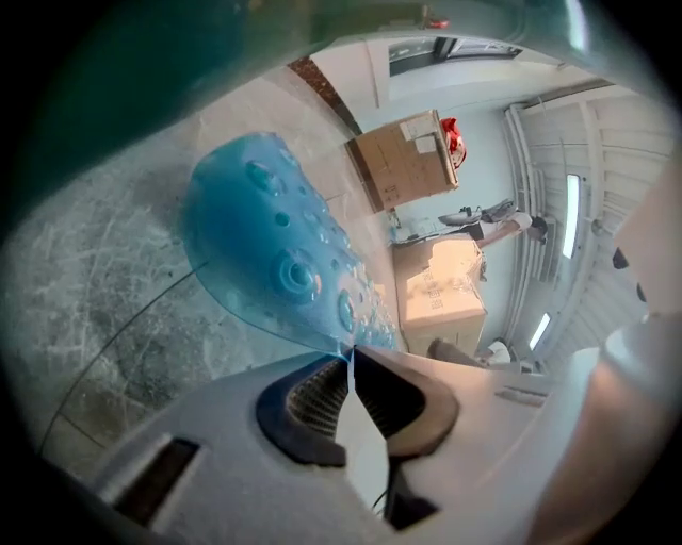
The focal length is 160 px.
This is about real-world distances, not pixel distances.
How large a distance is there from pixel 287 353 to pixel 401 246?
133.1cm

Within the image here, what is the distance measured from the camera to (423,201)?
240.0 cm

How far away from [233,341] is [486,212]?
70.26 inches

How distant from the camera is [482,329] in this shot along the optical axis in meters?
0.705

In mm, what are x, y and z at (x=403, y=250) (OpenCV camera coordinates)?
(465, -155, 1250)

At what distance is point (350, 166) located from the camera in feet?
2.357

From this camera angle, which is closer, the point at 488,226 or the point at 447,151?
the point at 447,151

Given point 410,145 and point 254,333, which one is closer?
point 254,333

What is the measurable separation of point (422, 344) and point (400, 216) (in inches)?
89.07

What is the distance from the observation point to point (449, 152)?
0.664 metres

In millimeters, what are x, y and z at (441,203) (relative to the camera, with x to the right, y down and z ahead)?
(1605, -1107, 2349)

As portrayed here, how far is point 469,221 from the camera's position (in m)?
1.182

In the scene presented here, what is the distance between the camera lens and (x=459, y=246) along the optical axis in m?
1.022

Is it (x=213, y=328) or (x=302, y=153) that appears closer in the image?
(x=213, y=328)

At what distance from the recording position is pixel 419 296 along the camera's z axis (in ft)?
2.875

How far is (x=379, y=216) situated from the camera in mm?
1178

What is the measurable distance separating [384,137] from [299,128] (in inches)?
23.09
